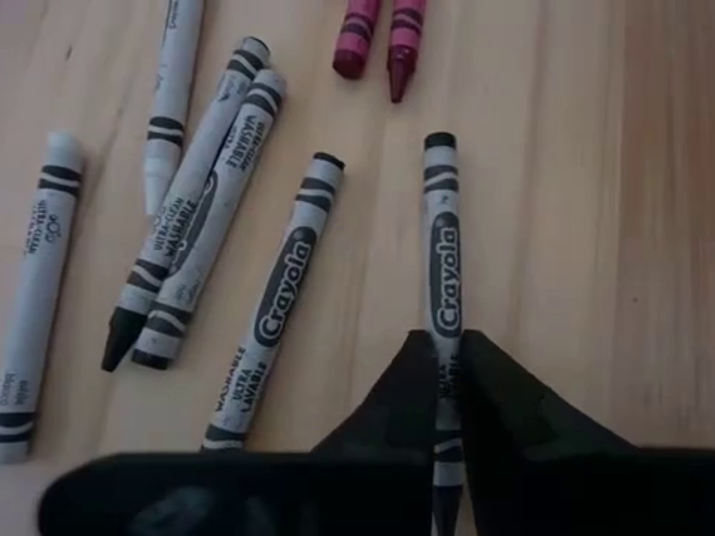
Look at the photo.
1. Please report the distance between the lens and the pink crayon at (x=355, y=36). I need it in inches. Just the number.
4.1
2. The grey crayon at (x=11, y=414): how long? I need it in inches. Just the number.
2.6
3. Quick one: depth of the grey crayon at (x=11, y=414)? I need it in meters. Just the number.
0.091
